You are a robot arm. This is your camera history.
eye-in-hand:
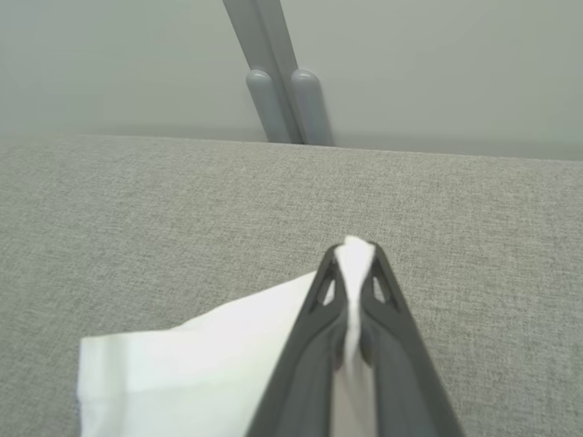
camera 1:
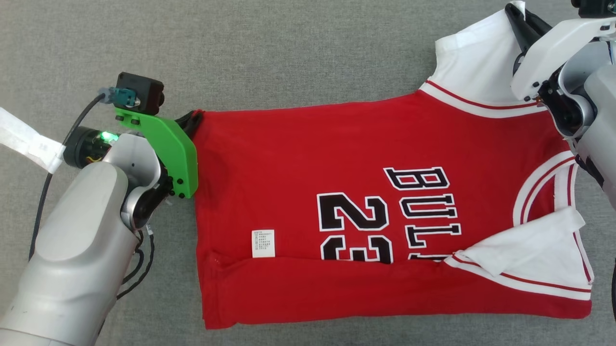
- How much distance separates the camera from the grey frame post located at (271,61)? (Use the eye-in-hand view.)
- Roughly 0.523 meters.
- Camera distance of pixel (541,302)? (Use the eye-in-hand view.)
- Roughly 0.146 meters.
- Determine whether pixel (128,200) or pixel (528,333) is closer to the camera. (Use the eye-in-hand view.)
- Pixel (528,333).
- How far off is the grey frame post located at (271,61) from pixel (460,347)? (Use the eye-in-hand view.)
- Roughly 0.470 meters.
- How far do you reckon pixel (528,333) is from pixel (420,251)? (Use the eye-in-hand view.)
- Roughly 0.056 meters.
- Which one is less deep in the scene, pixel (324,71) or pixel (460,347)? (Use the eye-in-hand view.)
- Pixel (460,347).
